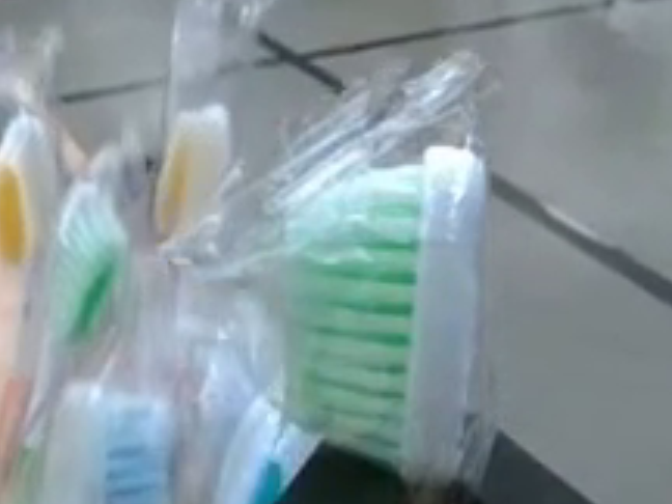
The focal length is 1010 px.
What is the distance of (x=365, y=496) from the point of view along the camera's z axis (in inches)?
3.24

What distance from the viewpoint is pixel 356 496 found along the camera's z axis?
8.2 cm

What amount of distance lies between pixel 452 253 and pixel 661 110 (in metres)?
3.132

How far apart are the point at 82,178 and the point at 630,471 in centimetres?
160.8

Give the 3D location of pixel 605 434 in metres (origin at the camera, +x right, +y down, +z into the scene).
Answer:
(0.466, 0.316, 1.749)

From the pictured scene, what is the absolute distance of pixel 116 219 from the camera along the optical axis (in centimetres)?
18.2

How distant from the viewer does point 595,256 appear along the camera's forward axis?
2.290 m

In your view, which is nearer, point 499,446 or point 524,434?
point 499,446

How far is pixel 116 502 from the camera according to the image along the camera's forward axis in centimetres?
13.0

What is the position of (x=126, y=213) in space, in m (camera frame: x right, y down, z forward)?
(-0.039, -0.007, 0.185)

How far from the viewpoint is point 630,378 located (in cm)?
189.4

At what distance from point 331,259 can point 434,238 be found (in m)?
0.012

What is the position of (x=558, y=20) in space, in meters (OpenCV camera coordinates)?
(0.825, -0.856, 3.784)

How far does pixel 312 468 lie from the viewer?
0.089 meters

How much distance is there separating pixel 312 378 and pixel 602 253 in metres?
2.273

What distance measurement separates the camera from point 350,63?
11.015 ft

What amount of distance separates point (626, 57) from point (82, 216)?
3.488m

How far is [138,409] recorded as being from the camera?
131 mm
